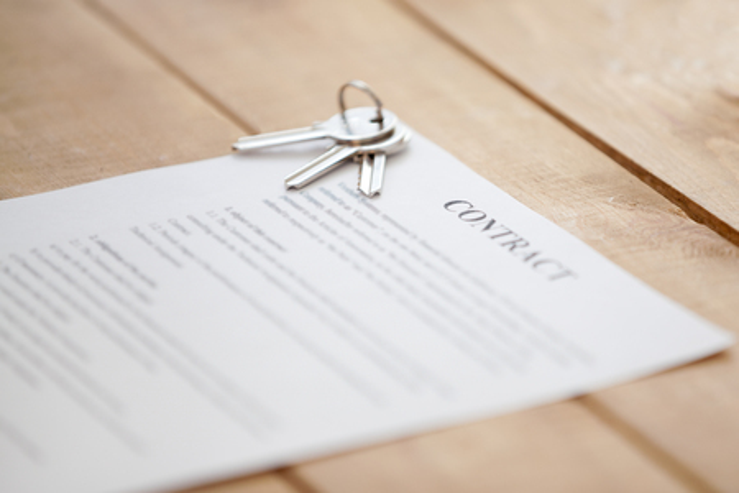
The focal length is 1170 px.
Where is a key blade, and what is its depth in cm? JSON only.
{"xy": [279, 138], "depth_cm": 38.9}
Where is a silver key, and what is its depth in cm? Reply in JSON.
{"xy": [329, 129], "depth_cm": 39.1}
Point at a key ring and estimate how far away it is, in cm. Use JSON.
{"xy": [368, 92], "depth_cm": 38.8}
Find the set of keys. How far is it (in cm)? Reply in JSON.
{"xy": [347, 138], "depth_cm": 38.3}
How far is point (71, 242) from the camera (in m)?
0.346
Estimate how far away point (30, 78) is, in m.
0.431
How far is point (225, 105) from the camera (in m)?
0.417
